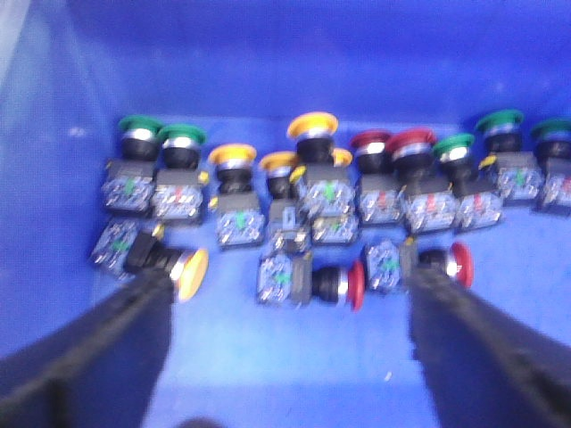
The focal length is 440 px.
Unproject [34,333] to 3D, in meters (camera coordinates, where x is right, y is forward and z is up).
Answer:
(-0.140, 0.245, -0.077)

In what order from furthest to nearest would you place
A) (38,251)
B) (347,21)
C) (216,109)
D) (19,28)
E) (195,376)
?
(216,109) → (195,376) → (347,21) → (38,251) → (19,28)

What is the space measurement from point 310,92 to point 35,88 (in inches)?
7.65

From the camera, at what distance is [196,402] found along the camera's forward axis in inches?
12.15

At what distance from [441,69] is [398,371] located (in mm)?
227

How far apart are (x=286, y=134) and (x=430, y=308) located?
297 mm

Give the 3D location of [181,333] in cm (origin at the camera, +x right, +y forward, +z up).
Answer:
(-7.7, 32.4, -10.2)

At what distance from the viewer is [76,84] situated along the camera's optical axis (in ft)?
0.939

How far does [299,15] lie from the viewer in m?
0.281

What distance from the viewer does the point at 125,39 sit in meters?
0.299

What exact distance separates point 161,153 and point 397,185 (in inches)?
7.50

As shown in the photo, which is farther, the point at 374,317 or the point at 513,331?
the point at 374,317

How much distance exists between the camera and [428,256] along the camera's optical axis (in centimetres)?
33.2

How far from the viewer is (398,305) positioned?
1.125ft

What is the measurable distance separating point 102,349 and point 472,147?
37.9cm

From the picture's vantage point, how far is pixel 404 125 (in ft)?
1.302

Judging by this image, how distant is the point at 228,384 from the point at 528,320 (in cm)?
23.4

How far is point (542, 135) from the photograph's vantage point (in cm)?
37.8

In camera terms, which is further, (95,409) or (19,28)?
(19,28)

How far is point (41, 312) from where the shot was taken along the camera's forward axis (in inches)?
9.92

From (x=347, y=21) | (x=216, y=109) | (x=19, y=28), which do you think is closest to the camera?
(x=19, y=28)

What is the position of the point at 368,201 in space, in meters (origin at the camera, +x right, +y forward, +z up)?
(0.064, 0.345, -0.006)

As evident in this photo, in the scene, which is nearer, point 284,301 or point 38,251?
point 38,251
